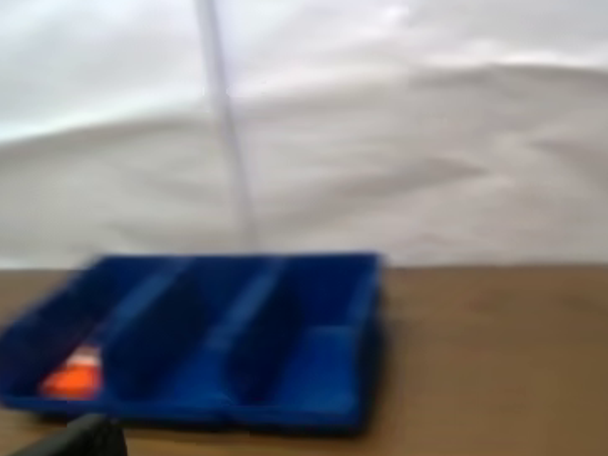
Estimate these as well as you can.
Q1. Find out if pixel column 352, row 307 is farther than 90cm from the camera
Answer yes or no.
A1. no

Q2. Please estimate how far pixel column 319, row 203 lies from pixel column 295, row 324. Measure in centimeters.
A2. 15cm

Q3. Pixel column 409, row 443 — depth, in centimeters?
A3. 37cm

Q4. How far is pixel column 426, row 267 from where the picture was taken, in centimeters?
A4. 61cm

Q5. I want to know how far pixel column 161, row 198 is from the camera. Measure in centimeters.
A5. 68cm

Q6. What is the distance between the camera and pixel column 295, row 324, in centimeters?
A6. 52cm

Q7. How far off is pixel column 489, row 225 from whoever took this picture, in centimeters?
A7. 57cm

